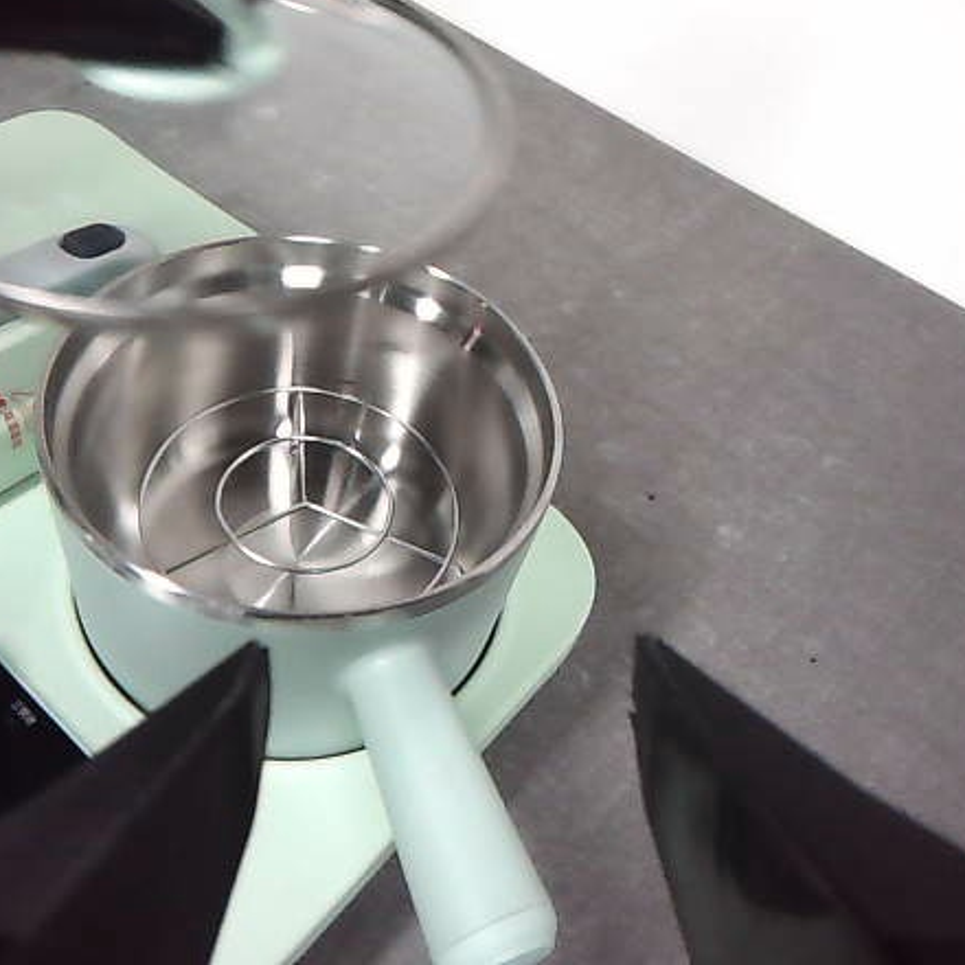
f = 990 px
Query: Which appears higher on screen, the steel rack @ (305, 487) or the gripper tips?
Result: The steel rack @ (305, 487).
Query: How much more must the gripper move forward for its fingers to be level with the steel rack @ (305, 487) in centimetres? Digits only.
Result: 22.3
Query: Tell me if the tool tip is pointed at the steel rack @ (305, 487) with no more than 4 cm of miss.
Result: No.
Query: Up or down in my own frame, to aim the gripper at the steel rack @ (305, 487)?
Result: down
